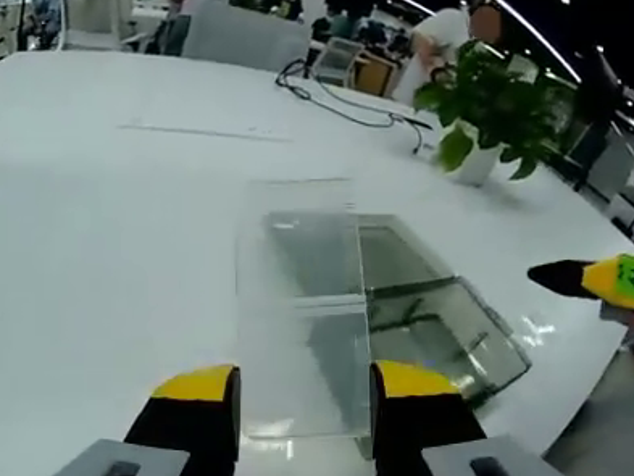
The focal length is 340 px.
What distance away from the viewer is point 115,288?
8.96 inches

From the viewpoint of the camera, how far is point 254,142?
0.524 meters

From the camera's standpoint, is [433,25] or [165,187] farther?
[433,25]

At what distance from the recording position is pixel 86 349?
0.180 m

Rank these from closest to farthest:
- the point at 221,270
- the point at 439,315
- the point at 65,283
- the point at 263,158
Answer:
the point at 65,283 < the point at 221,270 < the point at 439,315 < the point at 263,158

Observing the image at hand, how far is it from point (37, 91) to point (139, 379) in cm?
62.9

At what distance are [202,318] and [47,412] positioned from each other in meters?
0.136

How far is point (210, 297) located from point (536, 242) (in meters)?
0.639

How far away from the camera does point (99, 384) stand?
0.545ft

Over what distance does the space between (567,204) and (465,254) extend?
1.004 m

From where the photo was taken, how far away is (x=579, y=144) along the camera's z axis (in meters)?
1.530

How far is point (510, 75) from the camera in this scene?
1.929ft

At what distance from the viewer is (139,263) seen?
0.841 feet

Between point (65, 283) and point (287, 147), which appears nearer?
point (65, 283)

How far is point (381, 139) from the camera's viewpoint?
77.7 cm

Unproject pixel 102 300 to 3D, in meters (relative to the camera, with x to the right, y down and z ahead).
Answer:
(-0.158, 0.049, 0.214)

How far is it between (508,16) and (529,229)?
558.3 cm

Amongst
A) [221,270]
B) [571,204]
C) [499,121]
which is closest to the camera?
[221,270]

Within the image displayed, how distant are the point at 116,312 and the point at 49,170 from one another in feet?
0.746

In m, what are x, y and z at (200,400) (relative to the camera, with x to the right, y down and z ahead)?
(-0.031, 0.046, 0.083)

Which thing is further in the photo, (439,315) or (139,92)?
(139,92)

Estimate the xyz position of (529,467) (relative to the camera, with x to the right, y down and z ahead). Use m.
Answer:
(0.047, 0.051, 0.050)

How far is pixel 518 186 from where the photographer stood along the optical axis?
93.8 centimetres
